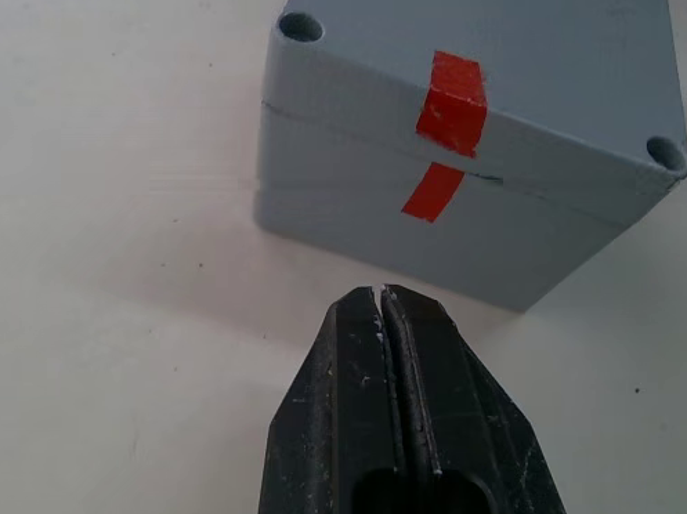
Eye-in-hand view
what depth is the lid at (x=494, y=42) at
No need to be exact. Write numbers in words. one hundred seven millimetres
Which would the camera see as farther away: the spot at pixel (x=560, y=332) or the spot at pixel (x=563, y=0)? the spot at pixel (x=560, y=332)
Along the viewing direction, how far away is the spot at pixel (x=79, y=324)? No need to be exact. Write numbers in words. one hundred twenty-one millimetres
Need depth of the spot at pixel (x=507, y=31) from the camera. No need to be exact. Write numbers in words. one hundred ten millimetres
